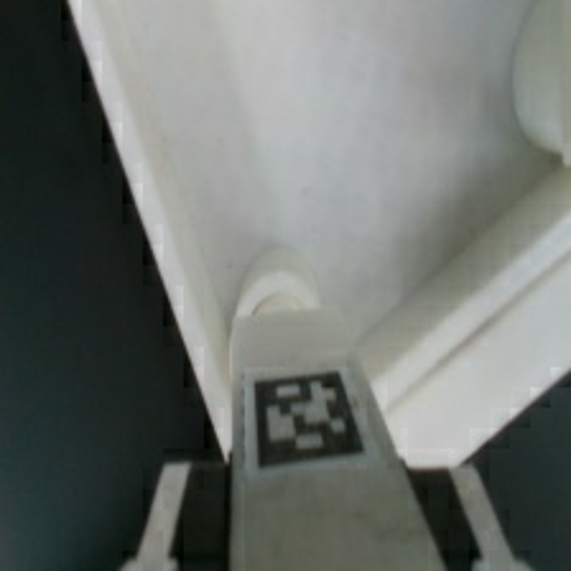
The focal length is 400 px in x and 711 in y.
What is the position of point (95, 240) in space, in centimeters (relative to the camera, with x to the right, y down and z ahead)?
(-7.3, -0.9, 15.3)

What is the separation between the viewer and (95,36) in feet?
0.384

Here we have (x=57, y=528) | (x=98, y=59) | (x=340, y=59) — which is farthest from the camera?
(x=57, y=528)

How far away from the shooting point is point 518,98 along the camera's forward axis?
14.6 cm

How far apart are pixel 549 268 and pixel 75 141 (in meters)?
0.166

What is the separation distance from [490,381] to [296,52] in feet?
0.301

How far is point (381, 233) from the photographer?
0.505ft

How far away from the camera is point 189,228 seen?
0.148 meters

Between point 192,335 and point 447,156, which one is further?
point 447,156

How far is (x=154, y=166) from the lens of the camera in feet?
0.420

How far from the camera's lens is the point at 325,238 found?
154 millimetres

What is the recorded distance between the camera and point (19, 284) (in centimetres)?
15.5

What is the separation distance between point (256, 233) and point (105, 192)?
0.056 meters

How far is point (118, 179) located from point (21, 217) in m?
0.038

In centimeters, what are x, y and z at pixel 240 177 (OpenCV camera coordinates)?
(-1.8, -2.2, 15.0)

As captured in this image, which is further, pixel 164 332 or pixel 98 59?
pixel 164 332

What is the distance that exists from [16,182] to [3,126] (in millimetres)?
12

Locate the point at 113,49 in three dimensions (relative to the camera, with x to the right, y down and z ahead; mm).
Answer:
(-53, -39, 122)

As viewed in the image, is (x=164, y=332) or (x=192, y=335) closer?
(x=192, y=335)

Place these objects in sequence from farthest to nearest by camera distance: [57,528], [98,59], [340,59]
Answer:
[57,528]
[340,59]
[98,59]

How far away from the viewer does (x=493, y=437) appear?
0.549 ft

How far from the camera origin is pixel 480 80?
0.486 ft
